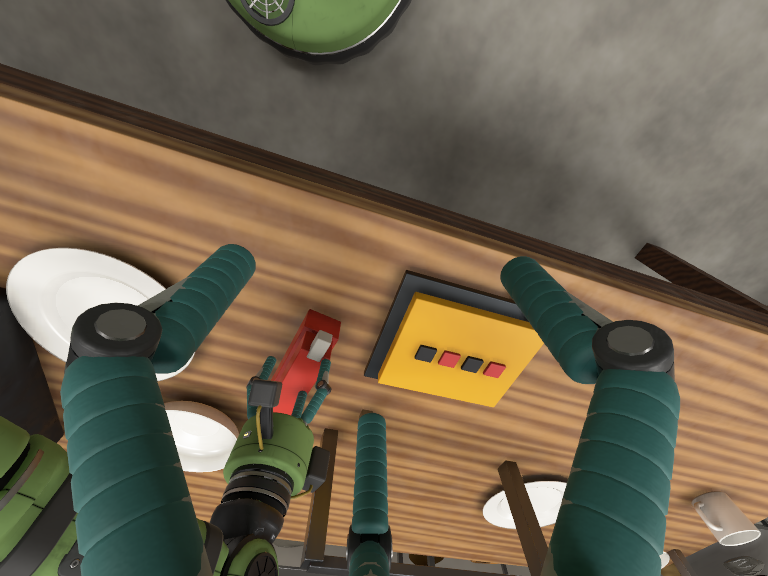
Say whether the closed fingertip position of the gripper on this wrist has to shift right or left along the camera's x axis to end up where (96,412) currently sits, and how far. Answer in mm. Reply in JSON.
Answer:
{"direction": "left", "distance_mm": 45}

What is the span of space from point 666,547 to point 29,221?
178.8cm

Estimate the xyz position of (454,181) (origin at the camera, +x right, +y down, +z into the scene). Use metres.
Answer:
(0.275, -0.415, 1.232)

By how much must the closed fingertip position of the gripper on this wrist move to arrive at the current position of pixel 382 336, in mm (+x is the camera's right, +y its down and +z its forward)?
(0, 62, 382)

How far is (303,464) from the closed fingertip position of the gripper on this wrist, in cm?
27.4

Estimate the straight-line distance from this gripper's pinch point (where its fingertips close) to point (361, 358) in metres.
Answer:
0.447

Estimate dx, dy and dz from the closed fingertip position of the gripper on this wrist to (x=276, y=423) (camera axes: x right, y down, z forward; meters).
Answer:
(-0.112, 0.128, 0.209)

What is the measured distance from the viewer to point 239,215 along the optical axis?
41.9 cm

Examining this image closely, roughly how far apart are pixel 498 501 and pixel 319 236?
32.47 inches

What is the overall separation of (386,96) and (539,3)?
52.1cm

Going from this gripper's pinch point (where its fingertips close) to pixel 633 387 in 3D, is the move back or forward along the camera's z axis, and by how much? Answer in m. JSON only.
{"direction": "back", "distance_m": 0.068}

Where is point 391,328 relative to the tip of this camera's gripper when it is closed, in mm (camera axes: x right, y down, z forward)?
(15, 48, 374)

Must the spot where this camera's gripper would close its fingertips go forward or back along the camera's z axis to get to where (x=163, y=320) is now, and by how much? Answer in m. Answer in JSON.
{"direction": "back", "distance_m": 0.059}

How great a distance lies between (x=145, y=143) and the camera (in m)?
0.371

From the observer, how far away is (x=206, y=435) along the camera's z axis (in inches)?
25.99

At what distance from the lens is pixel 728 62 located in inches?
41.08

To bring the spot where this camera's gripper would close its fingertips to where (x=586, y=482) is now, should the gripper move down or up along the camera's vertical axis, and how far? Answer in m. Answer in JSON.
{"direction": "down", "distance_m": 0.017}

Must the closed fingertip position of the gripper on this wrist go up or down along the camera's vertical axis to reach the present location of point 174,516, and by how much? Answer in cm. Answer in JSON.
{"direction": "down", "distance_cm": 1.8}

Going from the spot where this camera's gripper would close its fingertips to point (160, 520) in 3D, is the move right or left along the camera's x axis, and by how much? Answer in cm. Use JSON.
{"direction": "left", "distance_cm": 3.0}

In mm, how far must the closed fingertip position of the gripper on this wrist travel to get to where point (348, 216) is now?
317
